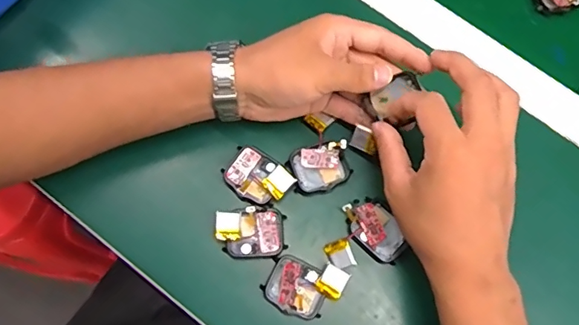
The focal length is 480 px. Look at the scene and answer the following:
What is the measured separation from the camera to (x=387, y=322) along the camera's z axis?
0.359m

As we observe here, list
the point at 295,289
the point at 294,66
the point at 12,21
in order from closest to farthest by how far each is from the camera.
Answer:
1. the point at 294,66
2. the point at 295,289
3. the point at 12,21

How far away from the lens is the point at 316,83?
12.92 inches

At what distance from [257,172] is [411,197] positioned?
0.126 m

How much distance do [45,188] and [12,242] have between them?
0.413 meters

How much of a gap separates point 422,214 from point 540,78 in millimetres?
233

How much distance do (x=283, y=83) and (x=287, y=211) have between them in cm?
10.7

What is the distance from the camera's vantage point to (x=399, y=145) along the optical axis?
339mm

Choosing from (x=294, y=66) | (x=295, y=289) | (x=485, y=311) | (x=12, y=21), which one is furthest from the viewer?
(x=12, y=21)

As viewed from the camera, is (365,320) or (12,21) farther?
(12,21)

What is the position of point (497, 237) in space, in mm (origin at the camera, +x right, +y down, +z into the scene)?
(130, 47, 299)

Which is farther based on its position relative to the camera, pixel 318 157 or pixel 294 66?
pixel 318 157

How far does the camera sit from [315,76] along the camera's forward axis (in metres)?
0.325

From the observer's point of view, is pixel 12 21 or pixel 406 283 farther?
pixel 12 21

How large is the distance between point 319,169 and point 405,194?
8.7cm

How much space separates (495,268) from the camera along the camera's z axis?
0.297 m

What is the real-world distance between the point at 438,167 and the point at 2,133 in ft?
0.930

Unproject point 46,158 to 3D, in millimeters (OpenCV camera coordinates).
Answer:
(-174, -3, 341)

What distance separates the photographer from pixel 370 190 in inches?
14.99

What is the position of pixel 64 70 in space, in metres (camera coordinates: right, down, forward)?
(-0.157, -0.064, 0.333)

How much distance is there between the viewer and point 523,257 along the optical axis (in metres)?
0.387

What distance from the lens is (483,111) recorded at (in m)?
0.299

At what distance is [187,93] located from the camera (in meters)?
0.335
